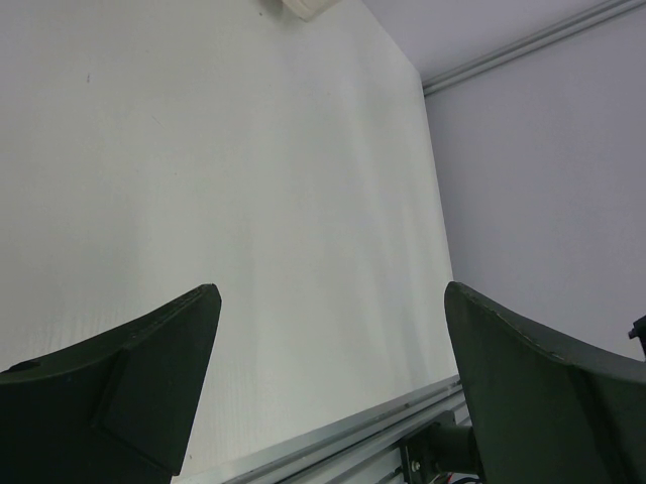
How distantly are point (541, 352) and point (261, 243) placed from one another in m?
0.317

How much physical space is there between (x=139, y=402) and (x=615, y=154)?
928mm

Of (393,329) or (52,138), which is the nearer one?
(52,138)

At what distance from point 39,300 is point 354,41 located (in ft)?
2.018

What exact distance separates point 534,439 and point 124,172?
28.3cm

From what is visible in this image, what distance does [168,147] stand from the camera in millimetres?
310

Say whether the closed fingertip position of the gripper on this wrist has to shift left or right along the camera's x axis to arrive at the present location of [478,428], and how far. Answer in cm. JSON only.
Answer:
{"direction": "right", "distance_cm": 4.4}

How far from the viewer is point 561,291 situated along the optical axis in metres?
0.779

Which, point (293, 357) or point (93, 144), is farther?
point (293, 357)

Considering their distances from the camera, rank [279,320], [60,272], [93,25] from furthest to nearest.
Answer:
[279,320]
[93,25]
[60,272]

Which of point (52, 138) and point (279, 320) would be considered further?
point (279, 320)

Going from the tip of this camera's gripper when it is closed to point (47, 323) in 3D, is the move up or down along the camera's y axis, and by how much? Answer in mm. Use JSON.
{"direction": "down", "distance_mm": 26}

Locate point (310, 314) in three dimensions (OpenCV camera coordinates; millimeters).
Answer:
(-19, 76, 419)

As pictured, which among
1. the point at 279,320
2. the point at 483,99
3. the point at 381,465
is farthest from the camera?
the point at 483,99

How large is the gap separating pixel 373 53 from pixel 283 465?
0.677 m

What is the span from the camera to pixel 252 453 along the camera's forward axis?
32.0 centimetres

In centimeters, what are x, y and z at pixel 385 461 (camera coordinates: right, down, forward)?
(7.0, 26.9, 48.0)

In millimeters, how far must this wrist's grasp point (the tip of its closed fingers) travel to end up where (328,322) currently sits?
301

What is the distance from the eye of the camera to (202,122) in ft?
1.132

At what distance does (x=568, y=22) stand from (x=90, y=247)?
99.8 cm

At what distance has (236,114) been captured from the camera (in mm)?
384

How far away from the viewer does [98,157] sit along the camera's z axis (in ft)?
0.861

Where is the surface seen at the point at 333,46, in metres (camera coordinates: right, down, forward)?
(0.008, -0.296, 0.592)

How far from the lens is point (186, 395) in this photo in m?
0.117

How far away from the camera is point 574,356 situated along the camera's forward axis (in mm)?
78

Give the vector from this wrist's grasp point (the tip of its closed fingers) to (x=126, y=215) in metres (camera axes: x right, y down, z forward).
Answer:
(-0.140, -0.038, 0.121)

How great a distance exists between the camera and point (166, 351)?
0.339ft
